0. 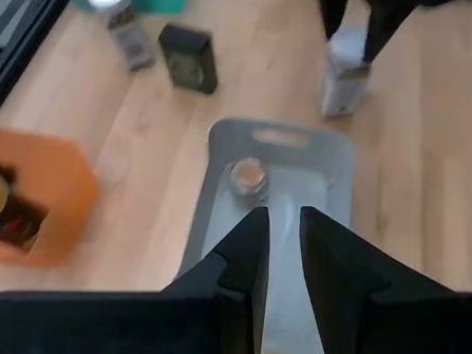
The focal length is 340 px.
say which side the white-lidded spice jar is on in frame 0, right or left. right
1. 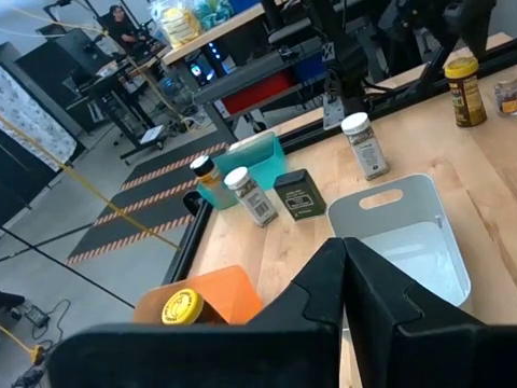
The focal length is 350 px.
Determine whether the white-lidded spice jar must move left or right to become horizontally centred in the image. left
